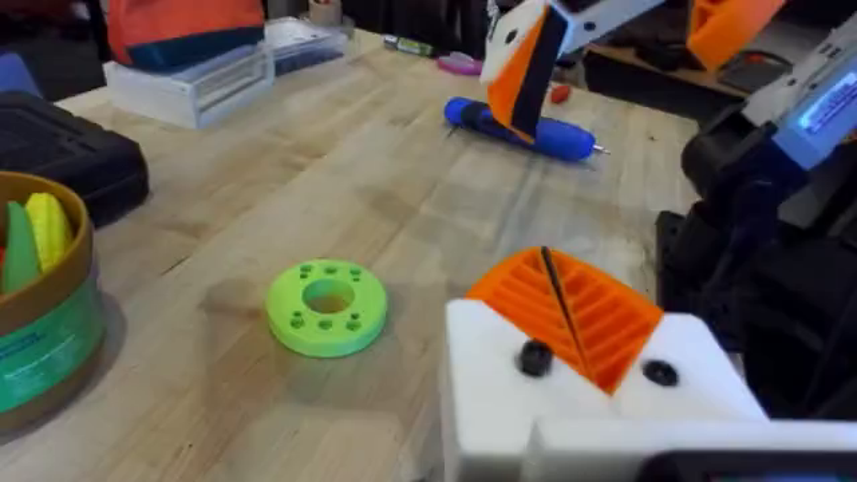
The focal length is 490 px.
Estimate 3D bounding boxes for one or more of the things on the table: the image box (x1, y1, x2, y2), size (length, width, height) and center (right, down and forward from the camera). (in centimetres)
1. green round plastic disc: [266, 258, 387, 357]; [8.4, 8.2, 2.0]; [-7.5, 5.2, 36.4] cm

